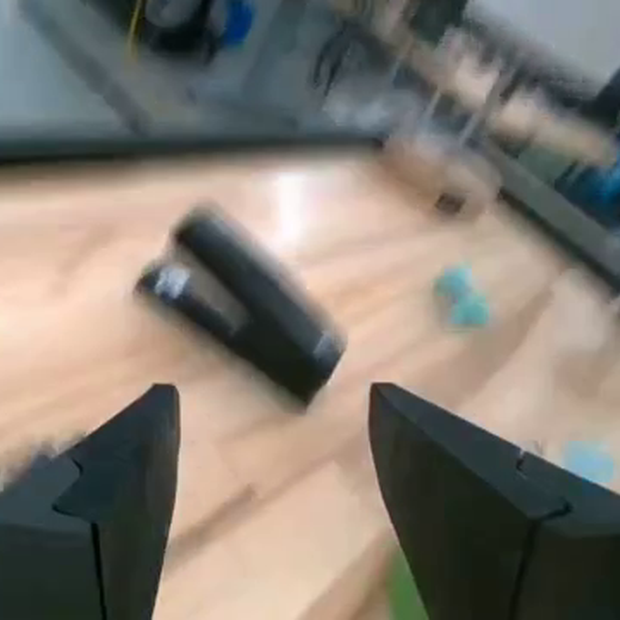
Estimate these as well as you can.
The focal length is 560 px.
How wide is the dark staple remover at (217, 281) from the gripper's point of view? 5.2 cm
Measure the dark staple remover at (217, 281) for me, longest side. 10.6 cm
